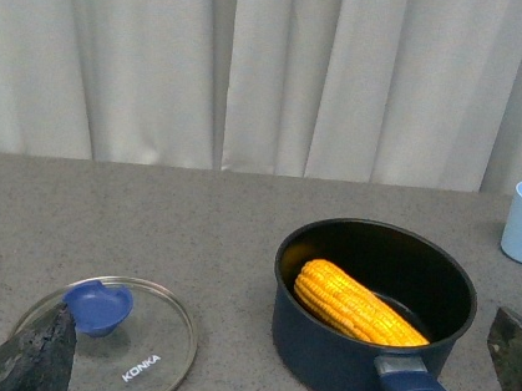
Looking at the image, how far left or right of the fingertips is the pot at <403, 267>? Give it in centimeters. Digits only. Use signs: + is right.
+15.9

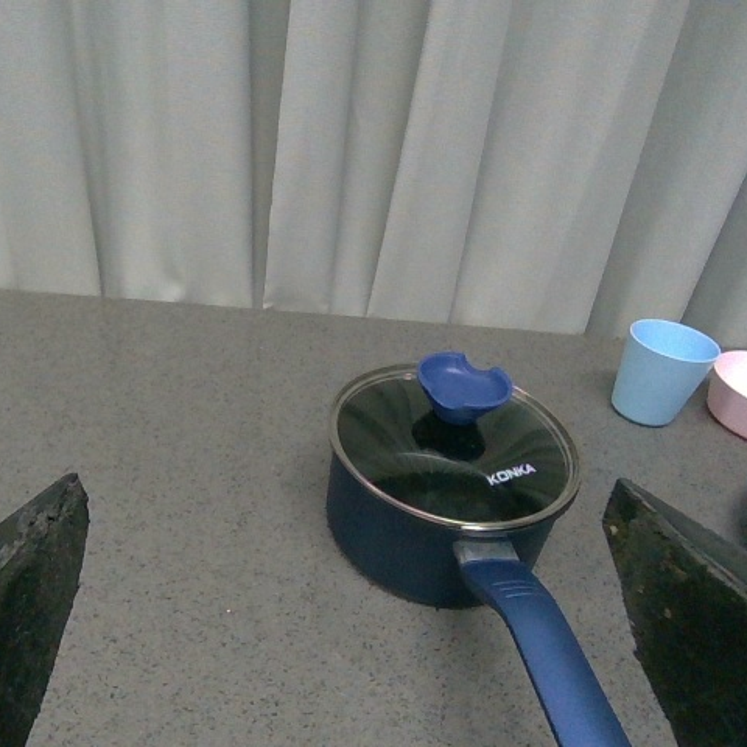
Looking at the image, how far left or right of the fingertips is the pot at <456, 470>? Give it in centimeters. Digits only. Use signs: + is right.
+10.0

